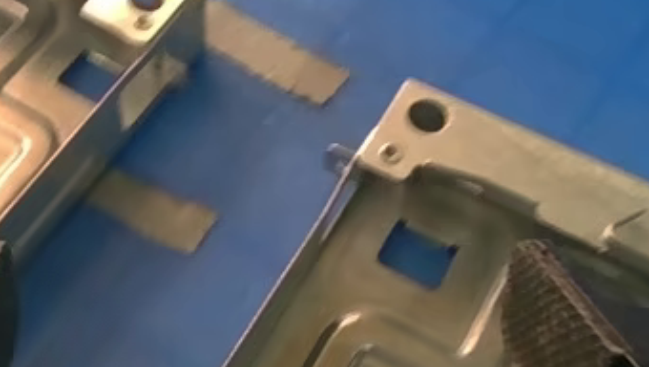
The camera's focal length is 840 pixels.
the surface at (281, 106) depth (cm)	30.4
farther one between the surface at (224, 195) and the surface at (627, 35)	surface at (627, 35)
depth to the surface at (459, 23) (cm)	33.2
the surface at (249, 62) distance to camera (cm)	31.1
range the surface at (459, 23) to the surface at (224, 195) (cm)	11.8
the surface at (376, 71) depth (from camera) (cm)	31.6
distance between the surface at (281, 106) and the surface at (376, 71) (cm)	3.9
